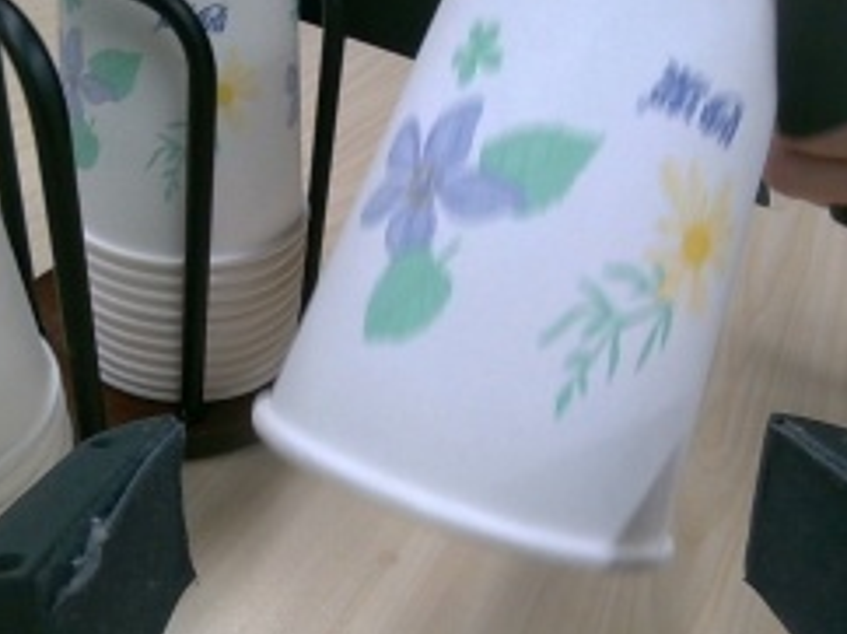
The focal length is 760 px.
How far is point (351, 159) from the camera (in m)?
0.407
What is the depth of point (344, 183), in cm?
38.5
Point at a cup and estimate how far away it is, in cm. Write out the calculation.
Pixel: (488, 394)
Opposite edges: (358, 203), (730, 291)
Size in the image = √((730 − 358)² + (291 − 203)²) = 382 px
True size ≈ 5.3 cm
Distance = focal length × true size ÷ size in the image = 760 × 5.3 ÷ 382 = 10.5 cm
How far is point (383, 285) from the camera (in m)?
0.101
